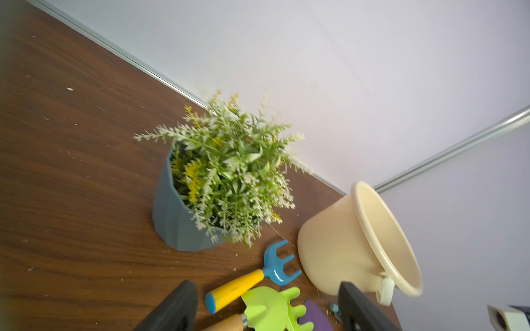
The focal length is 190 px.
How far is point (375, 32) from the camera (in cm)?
40.7
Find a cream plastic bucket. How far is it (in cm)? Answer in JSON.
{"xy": [354, 246], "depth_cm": 33.1}
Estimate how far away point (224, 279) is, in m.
0.299
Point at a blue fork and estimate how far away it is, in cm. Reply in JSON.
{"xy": [232, 290], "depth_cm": 27.6}
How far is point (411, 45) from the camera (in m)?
0.431
